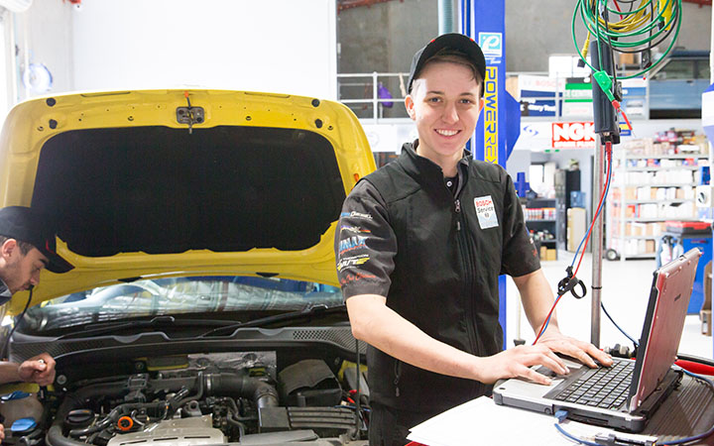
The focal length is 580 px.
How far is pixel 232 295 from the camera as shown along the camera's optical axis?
7.77ft

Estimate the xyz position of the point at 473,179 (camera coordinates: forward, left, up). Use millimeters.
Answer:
(1447, -293, 108)

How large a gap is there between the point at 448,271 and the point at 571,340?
0.31 metres

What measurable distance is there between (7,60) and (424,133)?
6.05 meters

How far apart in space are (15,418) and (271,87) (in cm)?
513

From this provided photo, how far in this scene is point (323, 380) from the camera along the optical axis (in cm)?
202

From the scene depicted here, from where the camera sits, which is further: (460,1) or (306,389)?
(460,1)

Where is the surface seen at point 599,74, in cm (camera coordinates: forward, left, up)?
(138, -58, 35)

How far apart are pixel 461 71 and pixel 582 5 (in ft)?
1.60

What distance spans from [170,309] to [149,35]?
5.39 metres

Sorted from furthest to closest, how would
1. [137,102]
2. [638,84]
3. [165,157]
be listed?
[638,84] → [165,157] → [137,102]

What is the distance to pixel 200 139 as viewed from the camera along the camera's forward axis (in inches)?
81.2

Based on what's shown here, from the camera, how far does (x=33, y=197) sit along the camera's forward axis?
199cm

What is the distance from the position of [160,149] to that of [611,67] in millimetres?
1492

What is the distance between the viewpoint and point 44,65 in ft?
21.3

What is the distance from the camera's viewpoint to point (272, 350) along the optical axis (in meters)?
2.03

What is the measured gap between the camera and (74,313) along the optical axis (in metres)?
2.20

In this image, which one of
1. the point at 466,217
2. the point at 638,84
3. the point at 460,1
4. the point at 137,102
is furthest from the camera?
the point at 638,84

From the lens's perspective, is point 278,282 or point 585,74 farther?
point 585,74

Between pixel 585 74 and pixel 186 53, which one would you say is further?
pixel 585 74

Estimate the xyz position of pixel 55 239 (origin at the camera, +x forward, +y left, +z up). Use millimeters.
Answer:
(2109, 1106, -60)

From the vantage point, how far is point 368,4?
15.4 m

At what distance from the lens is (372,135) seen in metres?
9.80
